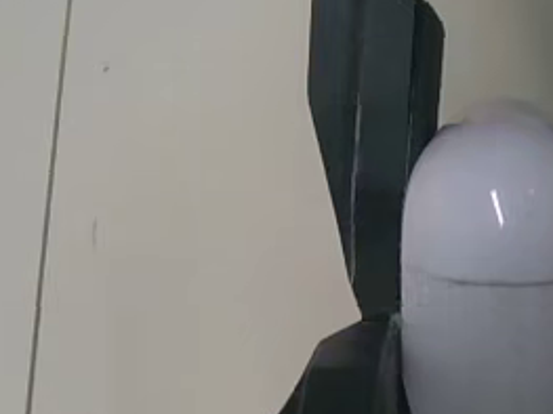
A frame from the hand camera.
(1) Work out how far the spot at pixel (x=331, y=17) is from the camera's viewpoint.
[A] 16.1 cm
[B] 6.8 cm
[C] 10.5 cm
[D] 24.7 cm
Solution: C
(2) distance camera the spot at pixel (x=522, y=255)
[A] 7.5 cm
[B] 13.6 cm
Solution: A
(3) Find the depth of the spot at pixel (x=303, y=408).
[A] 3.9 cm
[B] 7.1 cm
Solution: B
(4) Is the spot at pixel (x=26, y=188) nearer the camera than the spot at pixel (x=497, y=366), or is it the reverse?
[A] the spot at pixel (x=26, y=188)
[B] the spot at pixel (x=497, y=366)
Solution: B
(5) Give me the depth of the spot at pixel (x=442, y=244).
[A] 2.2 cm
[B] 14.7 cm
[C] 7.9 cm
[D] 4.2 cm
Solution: C
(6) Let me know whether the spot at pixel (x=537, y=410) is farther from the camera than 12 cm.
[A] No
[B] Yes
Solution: A
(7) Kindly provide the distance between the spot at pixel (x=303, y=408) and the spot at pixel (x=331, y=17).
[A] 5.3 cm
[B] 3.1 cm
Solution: A
